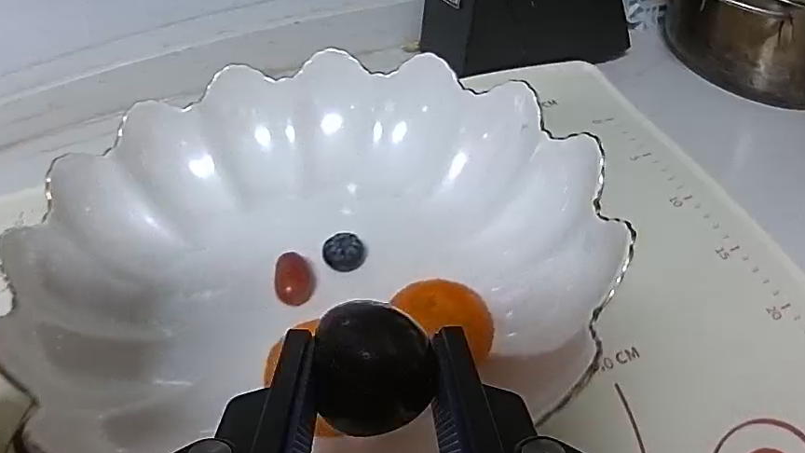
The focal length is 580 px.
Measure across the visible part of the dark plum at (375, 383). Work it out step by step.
Real size ≈ 2.7 cm
Edge pixels: (375, 301), (375, 435)
Size in pixels = 435 − 301 = 134 px
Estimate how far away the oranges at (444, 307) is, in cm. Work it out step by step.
Real size ≈ 4.2 cm
Edge pixels: (408, 285), (494, 338)
Size in pixels = √((494 − 408)² + (338 − 285)²) = 101 px
Depth = focal length × real size / size in pixels = 580 × 4.2 / 101 = 24.1 cm
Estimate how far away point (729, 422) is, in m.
0.206
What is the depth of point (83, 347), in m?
0.235
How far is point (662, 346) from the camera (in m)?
0.245
